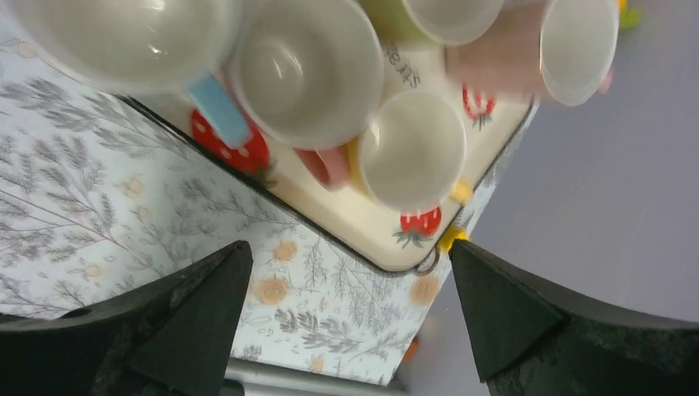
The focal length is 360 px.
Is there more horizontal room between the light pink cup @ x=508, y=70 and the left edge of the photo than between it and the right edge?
yes

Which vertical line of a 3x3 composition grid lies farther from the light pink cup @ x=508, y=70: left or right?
left

